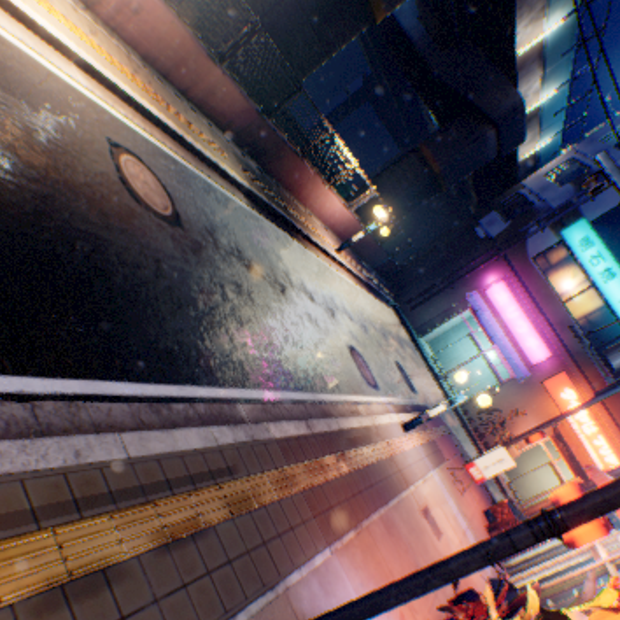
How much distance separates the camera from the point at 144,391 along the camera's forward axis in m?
5.32

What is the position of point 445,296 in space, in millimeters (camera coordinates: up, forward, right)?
(507, 30159, 7138)

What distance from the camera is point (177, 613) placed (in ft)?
11.9

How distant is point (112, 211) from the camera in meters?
7.10

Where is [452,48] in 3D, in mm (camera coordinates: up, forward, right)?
(11411, 26827, 6305)

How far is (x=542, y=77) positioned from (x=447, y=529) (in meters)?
21.6

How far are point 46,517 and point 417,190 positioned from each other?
86.6 ft

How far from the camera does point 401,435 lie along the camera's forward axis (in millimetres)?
13142

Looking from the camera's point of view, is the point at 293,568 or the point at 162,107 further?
the point at 162,107

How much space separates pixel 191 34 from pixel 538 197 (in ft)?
74.6

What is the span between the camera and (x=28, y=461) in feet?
11.0

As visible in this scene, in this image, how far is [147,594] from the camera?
139 inches

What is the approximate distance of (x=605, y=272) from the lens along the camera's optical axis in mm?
27654

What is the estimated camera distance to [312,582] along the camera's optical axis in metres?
5.48

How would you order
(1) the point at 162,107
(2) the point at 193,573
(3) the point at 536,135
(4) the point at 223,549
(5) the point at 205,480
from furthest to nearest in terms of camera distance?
(3) the point at 536,135 > (1) the point at 162,107 > (5) the point at 205,480 > (4) the point at 223,549 > (2) the point at 193,573

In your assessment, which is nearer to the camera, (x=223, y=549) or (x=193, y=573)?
(x=193, y=573)

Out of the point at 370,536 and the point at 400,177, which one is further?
the point at 400,177

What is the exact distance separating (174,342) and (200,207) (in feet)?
14.8

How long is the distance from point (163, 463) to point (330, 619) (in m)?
2.07

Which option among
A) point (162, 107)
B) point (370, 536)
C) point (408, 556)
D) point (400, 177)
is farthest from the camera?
point (400, 177)

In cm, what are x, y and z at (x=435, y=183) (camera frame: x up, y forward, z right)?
(588, 2806, 597)

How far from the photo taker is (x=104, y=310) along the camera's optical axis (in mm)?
5559

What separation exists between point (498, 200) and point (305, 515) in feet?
96.5
